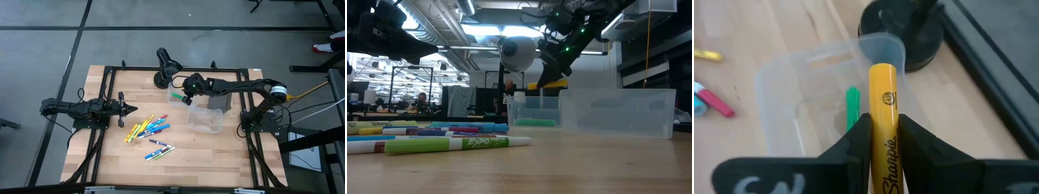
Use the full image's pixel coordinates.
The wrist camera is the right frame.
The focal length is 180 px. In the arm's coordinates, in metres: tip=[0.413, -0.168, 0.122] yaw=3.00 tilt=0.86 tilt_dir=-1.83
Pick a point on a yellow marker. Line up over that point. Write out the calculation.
Yellow marker: at (883, 97)
Spot straight below the gripper: (882, 127)
Gap right in the image ≈ -0.003 m
Gap up in the image ≈ 0.012 m
Image right, in the arm's axes = (cos(yaw), sin(yaw)) = (cos(3.00), sin(3.00)) = (-0.990, 0.141)
Image up, in the arm's axes = (-sin(yaw), cos(yaw)) = (-0.141, -0.990)
Move = gap right × image right + gap up × image up = -0.003 × (-0.990, 0.141) + 0.012 × (-0.141, -0.990) = (0.001, -0.012) m
Goal = tip + move = (0.413, -0.168) + (0.001, -0.012) = (0.414, -0.180) m
Distance to move = √(0.001² + (-0.012)²) = 0.012 m
Already lined up (within 0.02 m)? 0.012 < 0.02, so yes
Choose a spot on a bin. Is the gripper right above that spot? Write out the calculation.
Bin: at (780, 81)
Spot straight below the gripper: (882, 127)
Gap right in the image ≈ -0.110 m
Gap up in the image ≈ 0.093 m
Image right, in the arm's axes = (cos(yaw), sin(yaw)) = (cos(3.00), sin(3.00)) = (-0.990, 0.141)
Image up, in the arm's axes = (-sin(yaw), cos(yaw)) = (-0.141, -0.990)
Move = gap right × image right + gap up × image up = -0.110 × (-0.990, 0.141) + 0.093 × (-0.141, -0.990) = (0.096, -0.108) m
Goal = tip + move = (0.413, -0.168) + (0.096, -0.108) = (0.509, -0.276) m
Distance to move = √(0.096² + (-0.108)²) = 0.144 m
Lined up (within 0.02 m)? 0.144 ≥ 0.02, so no
